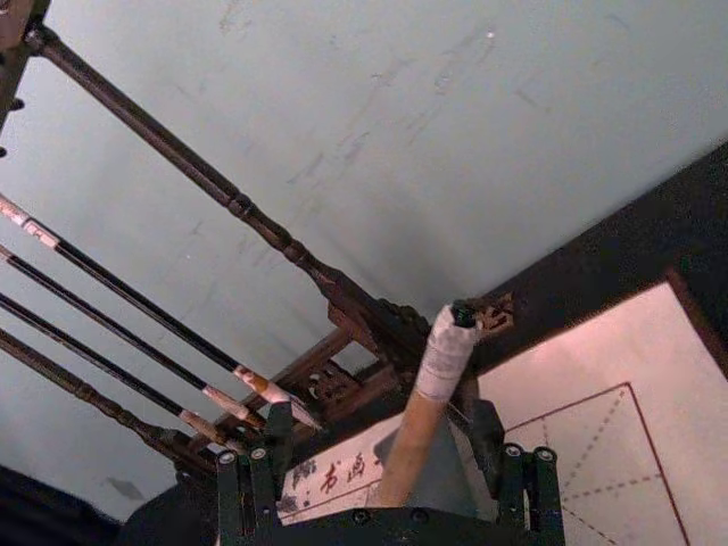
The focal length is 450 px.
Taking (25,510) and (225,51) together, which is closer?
(225,51)

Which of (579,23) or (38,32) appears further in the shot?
(579,23)

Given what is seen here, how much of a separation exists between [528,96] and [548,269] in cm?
12.9

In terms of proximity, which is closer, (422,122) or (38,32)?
(38,32)

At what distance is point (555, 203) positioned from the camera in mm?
338

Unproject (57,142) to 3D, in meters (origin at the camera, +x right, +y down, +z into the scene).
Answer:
(-0.261, -0.112, 0.381)

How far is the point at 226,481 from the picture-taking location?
0.437 ft

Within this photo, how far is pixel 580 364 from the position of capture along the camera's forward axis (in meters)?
0.26

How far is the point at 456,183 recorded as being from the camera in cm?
34.2

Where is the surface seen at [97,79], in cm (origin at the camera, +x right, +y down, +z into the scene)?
(-13.3, -9.8, 22.3)

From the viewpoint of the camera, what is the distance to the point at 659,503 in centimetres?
18.5

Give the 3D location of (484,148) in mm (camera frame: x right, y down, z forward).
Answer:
(89, -90, 322)

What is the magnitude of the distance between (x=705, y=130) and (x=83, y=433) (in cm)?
85.3

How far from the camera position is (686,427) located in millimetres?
195

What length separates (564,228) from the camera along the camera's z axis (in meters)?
0.35

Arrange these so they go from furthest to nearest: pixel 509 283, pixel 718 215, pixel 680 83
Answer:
pixel 509 283
pixel 680 83
pixel 718 215

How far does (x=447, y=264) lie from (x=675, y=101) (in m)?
0.19

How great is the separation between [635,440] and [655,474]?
0.02 meters

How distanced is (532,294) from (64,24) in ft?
1.30

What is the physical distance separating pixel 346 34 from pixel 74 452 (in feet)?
2.62

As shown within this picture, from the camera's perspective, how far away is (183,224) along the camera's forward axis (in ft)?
1.35

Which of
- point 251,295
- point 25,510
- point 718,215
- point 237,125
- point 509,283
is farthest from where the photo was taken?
point 25,510

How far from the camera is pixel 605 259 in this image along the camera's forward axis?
0.30 m
